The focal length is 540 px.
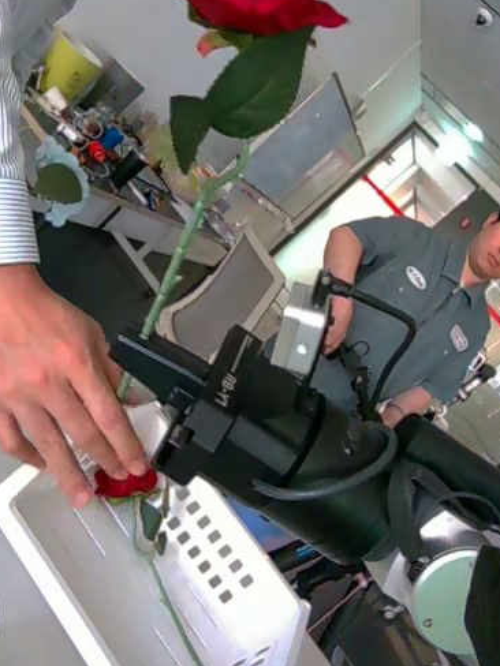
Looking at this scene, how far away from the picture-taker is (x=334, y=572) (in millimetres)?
1181

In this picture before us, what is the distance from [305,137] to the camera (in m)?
3.99

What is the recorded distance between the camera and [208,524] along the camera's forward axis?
79.2 centimetres

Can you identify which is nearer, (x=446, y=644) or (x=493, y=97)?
(x=446, y=644)

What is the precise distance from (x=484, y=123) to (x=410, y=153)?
1.22 meters

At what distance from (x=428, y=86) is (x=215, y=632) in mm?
5074

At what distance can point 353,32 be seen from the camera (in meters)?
3.36

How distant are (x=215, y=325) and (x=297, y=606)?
137.3 cm

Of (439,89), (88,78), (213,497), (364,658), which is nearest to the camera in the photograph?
(213,497)

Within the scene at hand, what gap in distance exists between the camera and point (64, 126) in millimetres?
1944

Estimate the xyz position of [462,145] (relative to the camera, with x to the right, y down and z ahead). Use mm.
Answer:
(2026, -1798, 5047)

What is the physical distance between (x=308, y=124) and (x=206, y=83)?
4.118ft

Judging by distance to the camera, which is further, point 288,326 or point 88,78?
point 88,78

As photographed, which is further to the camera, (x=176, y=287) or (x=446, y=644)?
(x=176, y=287)

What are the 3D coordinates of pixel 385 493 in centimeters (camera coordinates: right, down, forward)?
(7.9, 9.3, 32.0)

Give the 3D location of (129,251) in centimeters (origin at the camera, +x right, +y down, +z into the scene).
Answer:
(-80.4, -54.4, 351.6)

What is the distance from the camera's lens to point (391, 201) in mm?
5497

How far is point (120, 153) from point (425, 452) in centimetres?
215.0

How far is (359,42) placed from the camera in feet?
11.56

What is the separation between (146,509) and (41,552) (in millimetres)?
175

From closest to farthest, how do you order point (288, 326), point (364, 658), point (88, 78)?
point (288, 326), point (88, 78), point (364, 658)

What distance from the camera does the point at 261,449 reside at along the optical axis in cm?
30.0

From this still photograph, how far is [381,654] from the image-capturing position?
2.83 m
